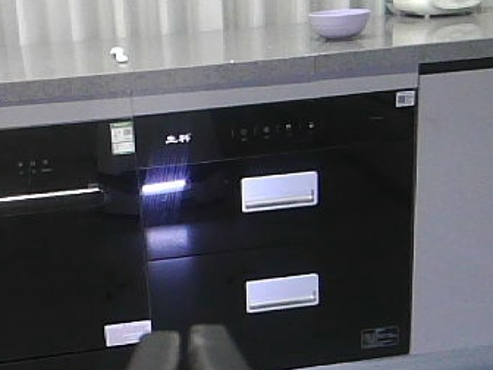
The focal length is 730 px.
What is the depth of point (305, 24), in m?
1.989
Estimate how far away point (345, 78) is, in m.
1.440
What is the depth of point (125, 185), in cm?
144.8
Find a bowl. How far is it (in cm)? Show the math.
Position in the image: (330, 22)
Opposite edges: (311, 24), (366, 24)
Apparent size = 366 - 311 = 55 px
Physical size ≈ 11.2 cm
Depth = focal length · physical size / apparent size = 730 · 11.2 / 55 = 148.7 cm
